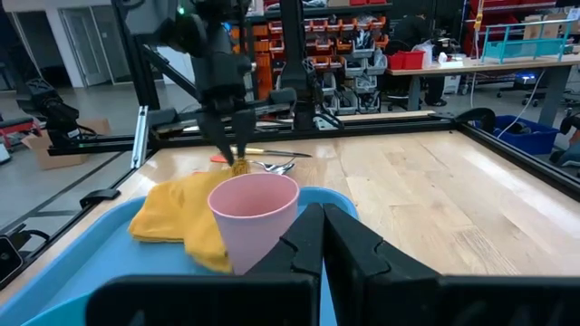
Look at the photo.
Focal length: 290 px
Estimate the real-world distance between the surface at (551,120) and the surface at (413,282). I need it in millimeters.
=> 3388 millimeters
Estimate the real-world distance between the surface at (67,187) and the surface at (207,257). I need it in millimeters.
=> 2395 millimeters
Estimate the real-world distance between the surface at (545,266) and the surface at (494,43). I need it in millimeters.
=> 2424 millimeters
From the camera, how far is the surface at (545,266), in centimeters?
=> 29.3 centimeters
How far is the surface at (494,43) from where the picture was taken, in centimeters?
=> 212.9 centimeters
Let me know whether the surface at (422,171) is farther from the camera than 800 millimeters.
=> no
